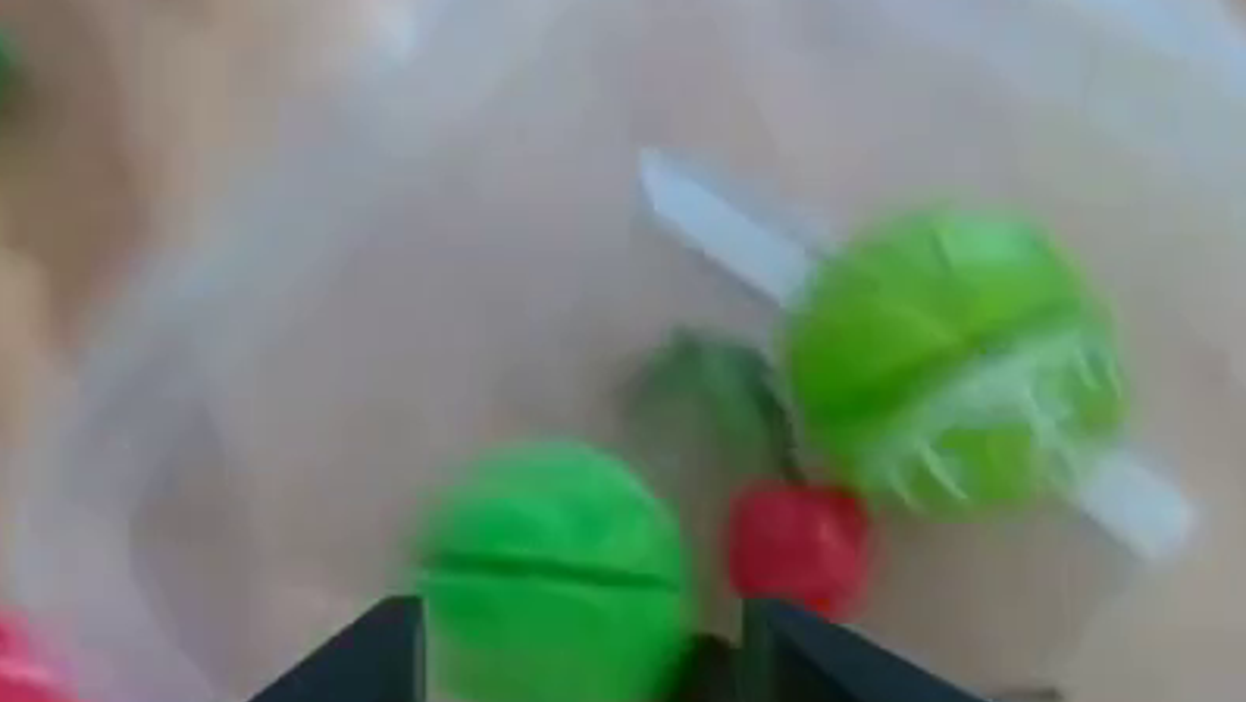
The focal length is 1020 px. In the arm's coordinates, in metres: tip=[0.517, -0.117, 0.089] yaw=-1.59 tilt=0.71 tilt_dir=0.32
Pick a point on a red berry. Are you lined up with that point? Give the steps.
Red berry: at (793, 543)
Spot straight below the gripper: (653, 678)
Error right in the image: about 0.023 m
Error up in the image: about 0.023 m
Image right, in the arm's axes = (cos(yaw), sin(yaw)) = (cos(-1.59), sin(-1.59)) = (-0.019, -1.000)
Image up, in the arm's axes = (-sin(yaw), cos(yaw)) = (1.000, -0.019)
Move = error right * image right + error up * image up = 0.023 * (-0.019, -1.000) + 0.023 * (1.000, -0.019) = (0.023, -0.023) m
Target = tip + move = (0.517, -0.117) + (0.023, -0.023) = (0.540, -0.140) m
Length of the move = sqrt(0.023^2 + (-0.023)^2) = 0.033 m
Lined up (within 0.02 m)? 0.033 >= 0.02, so no
